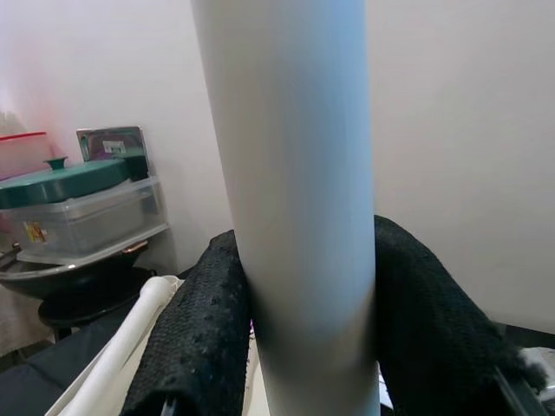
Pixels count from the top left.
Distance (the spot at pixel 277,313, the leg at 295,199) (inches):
1.0
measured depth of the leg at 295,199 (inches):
2.4
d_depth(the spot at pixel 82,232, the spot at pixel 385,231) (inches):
26.7
